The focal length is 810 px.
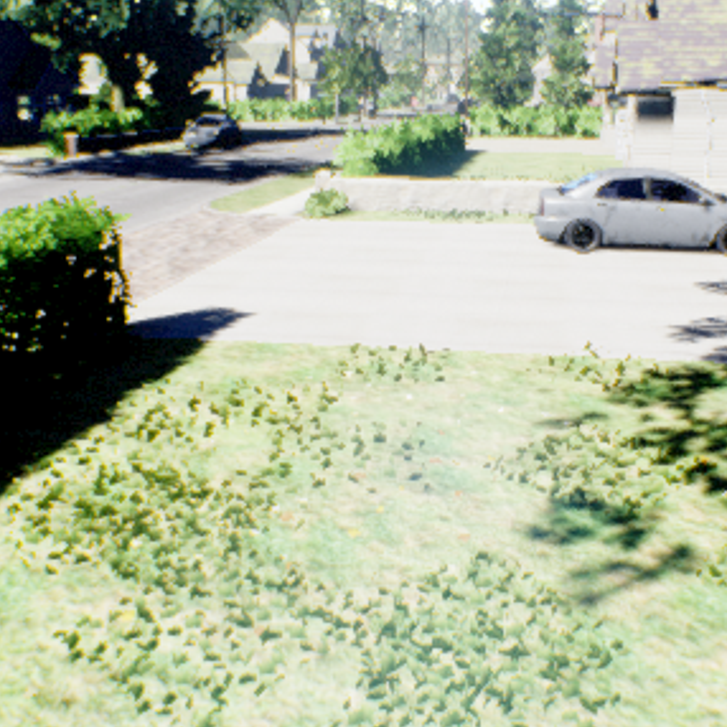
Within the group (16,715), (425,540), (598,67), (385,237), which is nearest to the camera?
(16,715)

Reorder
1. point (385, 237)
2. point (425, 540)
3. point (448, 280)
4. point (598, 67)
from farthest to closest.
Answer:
point (598, 67) → point (385, 237) → point (448, 280) → point (425, 540)

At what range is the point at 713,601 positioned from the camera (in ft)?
17.6

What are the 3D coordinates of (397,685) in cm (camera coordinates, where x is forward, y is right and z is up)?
(477, 23, -182)

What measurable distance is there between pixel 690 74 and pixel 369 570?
2269cm

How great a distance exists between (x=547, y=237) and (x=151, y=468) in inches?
435

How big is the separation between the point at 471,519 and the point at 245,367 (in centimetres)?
451

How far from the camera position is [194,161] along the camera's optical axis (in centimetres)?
3653

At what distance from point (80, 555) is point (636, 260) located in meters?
12.2

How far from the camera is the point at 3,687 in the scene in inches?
199

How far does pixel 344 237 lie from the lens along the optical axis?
18.3 metres

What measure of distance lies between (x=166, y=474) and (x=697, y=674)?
4.64m

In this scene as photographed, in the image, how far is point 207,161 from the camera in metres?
36.5

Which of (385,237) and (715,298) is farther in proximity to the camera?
(385,237)

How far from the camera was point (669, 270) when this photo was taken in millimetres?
14502

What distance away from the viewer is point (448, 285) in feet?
45.3

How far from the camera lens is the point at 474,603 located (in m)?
5.51

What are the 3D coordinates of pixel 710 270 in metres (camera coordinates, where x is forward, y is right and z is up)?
(14.43, 6.50, 1.76)

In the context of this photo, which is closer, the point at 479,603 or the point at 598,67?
the point at 479,603

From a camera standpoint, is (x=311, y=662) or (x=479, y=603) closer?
(x=311, y=662)

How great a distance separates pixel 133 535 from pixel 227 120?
41.0m

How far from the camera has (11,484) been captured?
296 inches

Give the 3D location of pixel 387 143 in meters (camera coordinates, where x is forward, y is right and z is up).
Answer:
(22.90, 0.79, 6.34)
